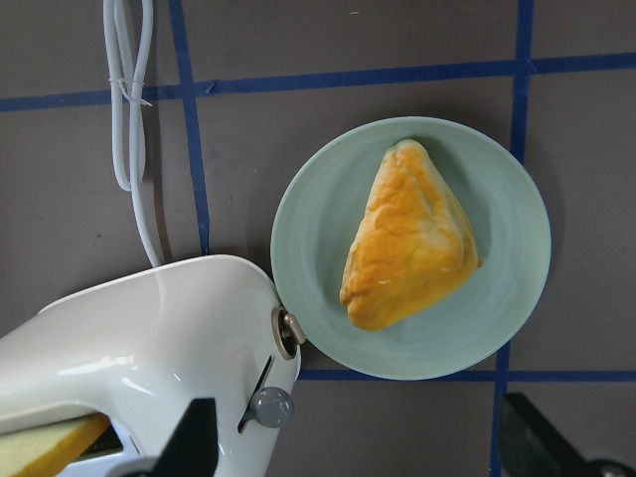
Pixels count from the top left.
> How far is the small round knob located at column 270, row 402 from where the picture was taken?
approx. 24.9 centimeters
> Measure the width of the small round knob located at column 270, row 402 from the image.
approx. 2.4 centimeters
